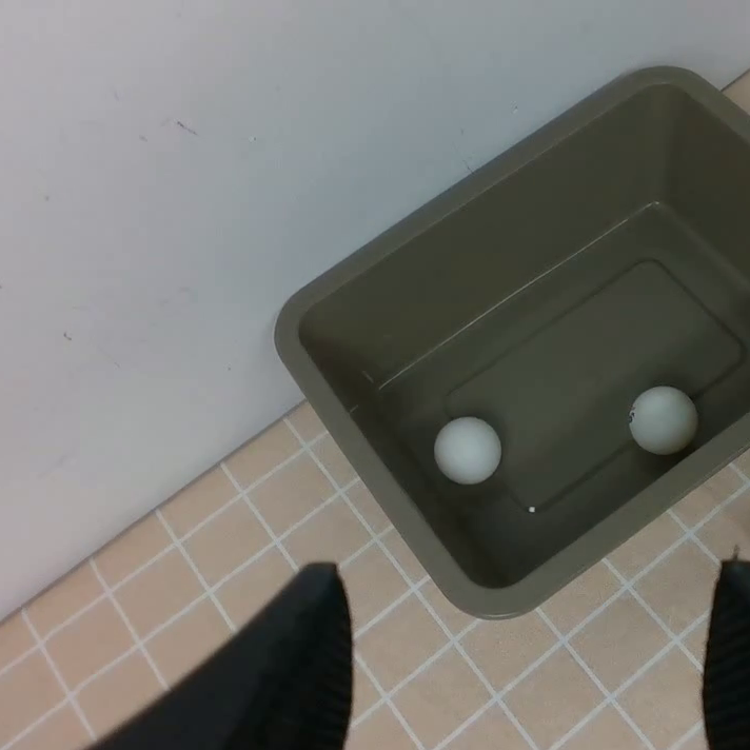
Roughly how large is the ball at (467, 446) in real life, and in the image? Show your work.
Real span: about 3.9 cm
Opposite edges: (467, 417), (467, 484)
Apparent span = 484 - 417 = 67 px
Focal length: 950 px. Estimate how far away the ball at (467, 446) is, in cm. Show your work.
Distance = focal length * real span / apparent span = 950 * 3.9 / 67 = 55.3 cm
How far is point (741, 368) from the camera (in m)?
0.588
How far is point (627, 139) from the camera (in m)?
0.601
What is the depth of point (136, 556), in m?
0.585
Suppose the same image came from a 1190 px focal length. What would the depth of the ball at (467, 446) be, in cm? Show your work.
Distance = focal length * real span / apparent span = 1190 * 3.9 / 67 = 69.3 cm
